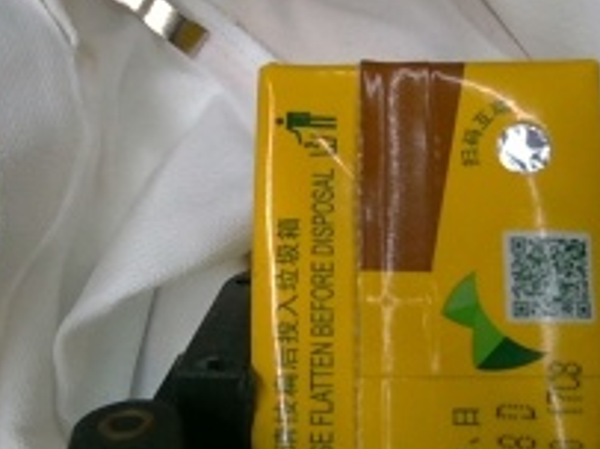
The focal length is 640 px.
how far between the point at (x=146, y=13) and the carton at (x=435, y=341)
13.0 cm
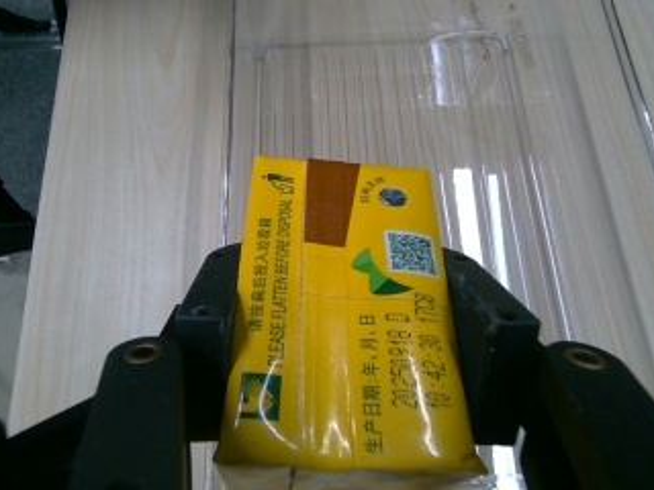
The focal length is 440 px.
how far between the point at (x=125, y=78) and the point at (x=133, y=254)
11.5 cm
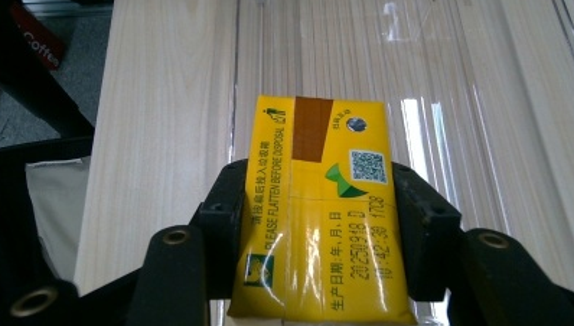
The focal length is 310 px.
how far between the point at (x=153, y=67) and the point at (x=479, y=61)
24.1 cm
